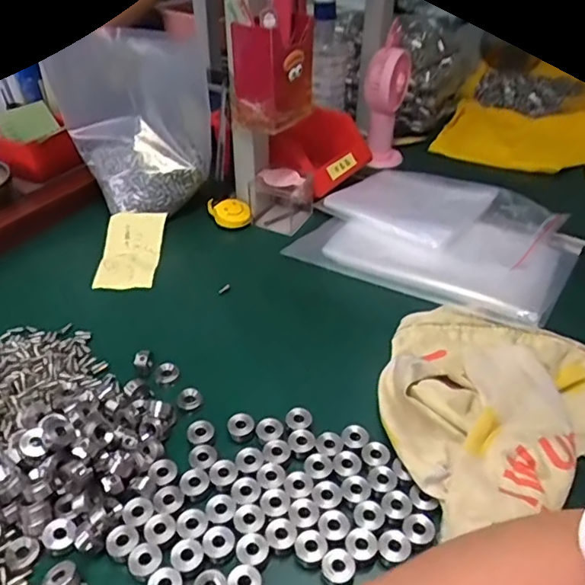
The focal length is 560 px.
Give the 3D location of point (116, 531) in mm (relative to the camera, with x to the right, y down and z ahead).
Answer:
(-110, 148, 347)

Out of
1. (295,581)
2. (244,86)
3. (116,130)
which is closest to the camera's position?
(295,581)

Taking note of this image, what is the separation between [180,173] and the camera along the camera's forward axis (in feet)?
2.09

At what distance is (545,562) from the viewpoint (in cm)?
25.8

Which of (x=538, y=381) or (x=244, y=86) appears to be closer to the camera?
(x=538, y=381)

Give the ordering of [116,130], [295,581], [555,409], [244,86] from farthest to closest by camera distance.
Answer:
[116,130]
[244,86]
[555,409]
[295,581]

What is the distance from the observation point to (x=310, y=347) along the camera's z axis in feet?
2.09

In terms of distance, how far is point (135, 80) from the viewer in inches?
23.60

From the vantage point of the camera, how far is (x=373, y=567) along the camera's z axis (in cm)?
34.1

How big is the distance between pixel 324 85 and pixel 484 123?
0.32 m

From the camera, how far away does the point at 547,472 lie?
375 millimetres

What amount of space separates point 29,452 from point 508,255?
1.664ft

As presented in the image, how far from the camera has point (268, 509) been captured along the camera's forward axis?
361 millimetres

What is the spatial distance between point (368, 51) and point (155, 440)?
0.69m

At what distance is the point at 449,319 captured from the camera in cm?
49.5

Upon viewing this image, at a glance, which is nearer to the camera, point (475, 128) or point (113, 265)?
point (113, 265)

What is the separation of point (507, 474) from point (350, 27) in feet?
2.46

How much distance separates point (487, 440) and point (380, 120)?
1.709 ft

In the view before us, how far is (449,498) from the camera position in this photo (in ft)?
1.16

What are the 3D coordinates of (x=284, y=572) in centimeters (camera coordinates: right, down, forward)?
(-0.5, 16.9, 33.8)

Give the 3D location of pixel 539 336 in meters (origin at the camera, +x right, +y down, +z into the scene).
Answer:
(0.207, 0.037, 0.469)

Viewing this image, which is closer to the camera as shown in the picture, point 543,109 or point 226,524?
point 226,524

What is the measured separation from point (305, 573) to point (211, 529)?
64 mm
